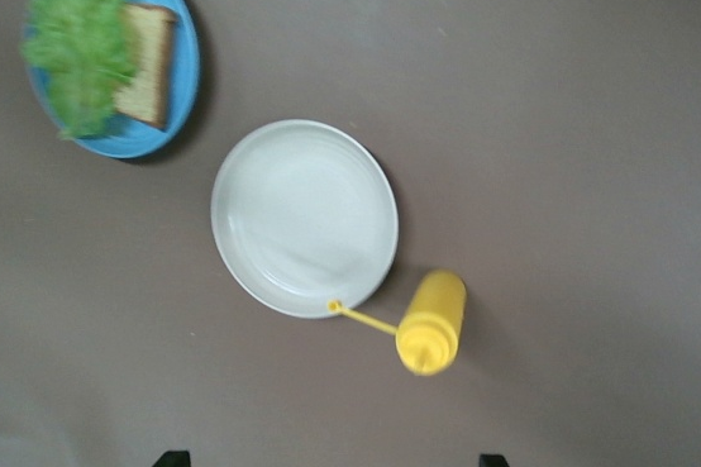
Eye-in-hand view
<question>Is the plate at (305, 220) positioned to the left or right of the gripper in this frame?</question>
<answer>That's left.</answer>
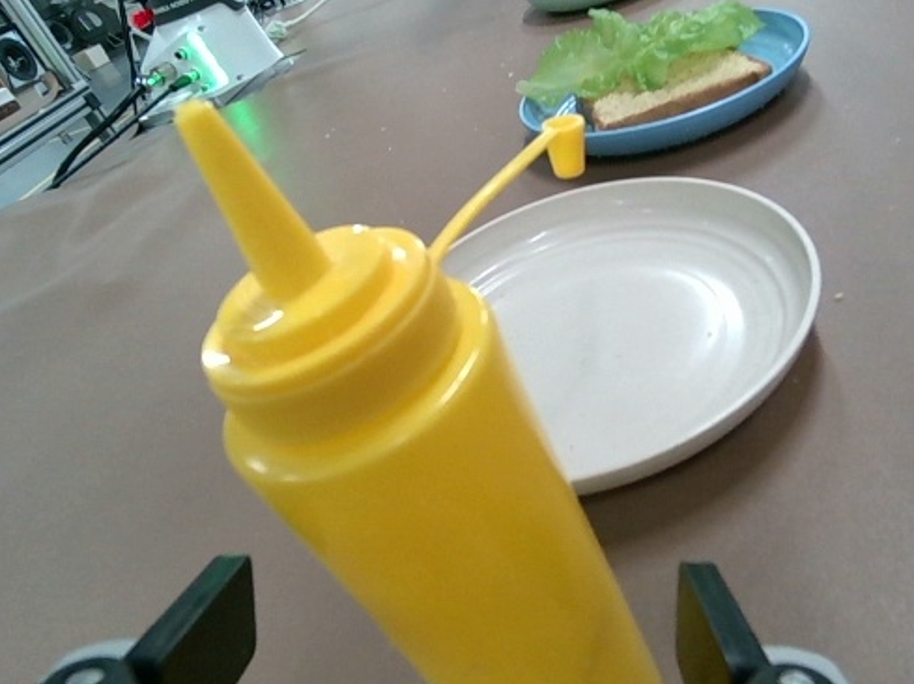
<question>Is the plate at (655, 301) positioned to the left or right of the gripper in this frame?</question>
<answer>That's right.</answer>
